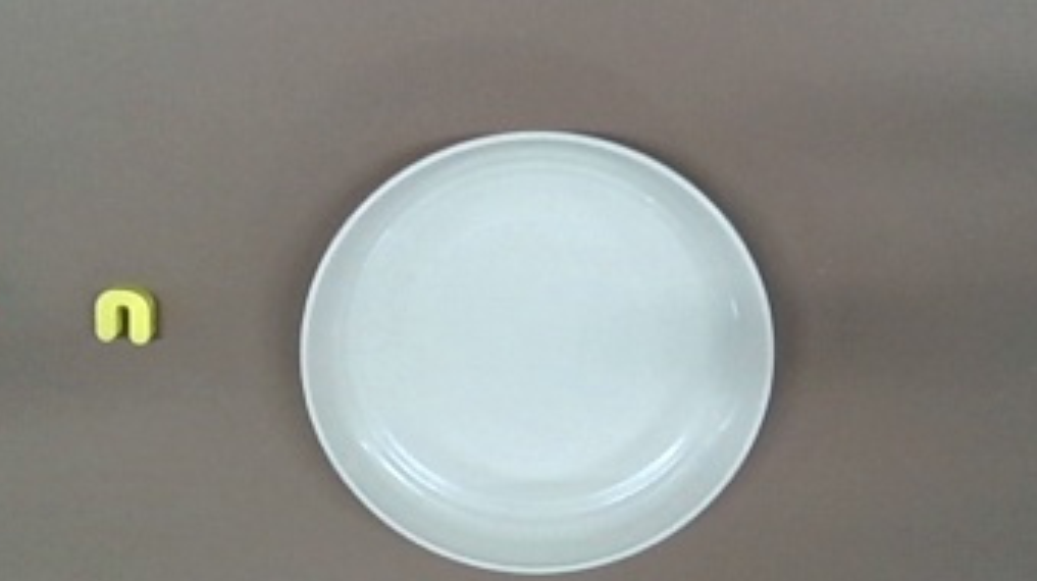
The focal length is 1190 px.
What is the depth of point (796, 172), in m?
0.500
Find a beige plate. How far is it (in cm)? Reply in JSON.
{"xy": [536, 353], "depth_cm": 51.6}
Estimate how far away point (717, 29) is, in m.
0.483
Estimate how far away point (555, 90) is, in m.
0.488
